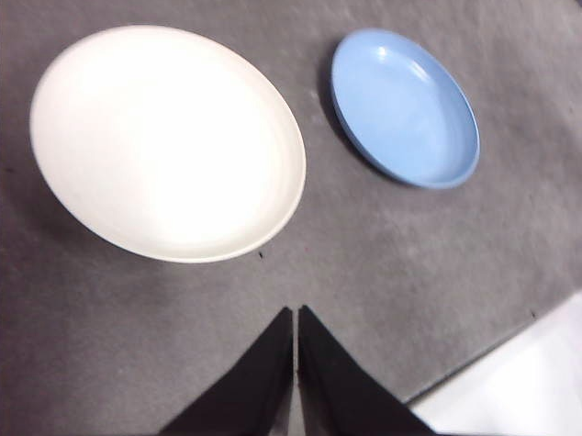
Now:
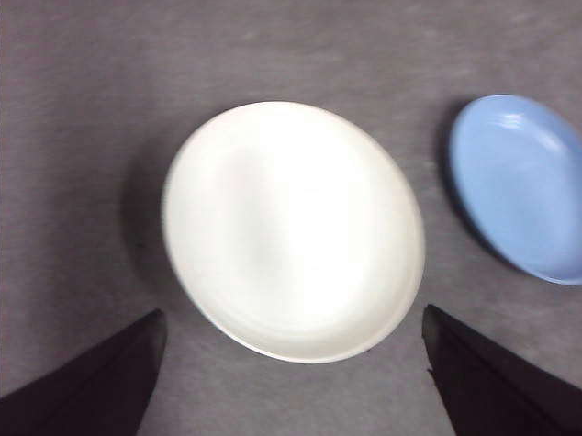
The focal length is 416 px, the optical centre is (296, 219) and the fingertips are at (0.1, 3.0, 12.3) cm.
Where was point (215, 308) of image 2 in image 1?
[90, 216]
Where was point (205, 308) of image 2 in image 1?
[78, 215]
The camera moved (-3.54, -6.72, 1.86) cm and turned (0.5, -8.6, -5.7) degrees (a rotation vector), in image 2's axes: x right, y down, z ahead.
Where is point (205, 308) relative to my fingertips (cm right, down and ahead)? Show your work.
In image 1: (78, 215)
Lens distortion: small
Without the rotation = (78, 215) rotated by (-0.5, 8.6, 5.7) degrees = (153, 201)
Parallax in y = 201 − 308 = -107 px
Pixels from centre = 201 − 219 = -18 px
Depth = (focal length × move down − pixels from centre × move ahead) ÷ parallax = (416 × (-6.72) − (-18) × 1.86) ÷ (-107) = (-2795.52 − (-33.48)) ÷ (-107) = -2762.04 ÷ (-107) = 25.8 cm
Right of the camera = (x − centre x) × depth ÷ focal length = (205 − 296) × 25.8 ÷ 416 = -5.6 cm
Down from the camera = (y − centre y) × depth ÷ focal length = (308 − 219) × 25.8 ÷ 416 = 5.5 cm
Offset = (right, down, depth) − fingertips = (-5.6, 5.5, 25.8) − (0.1, 3.0, 12.3) = (-5.7, 2.5, 13.5) cm
If I closed now, would that point be between the fingertips? no
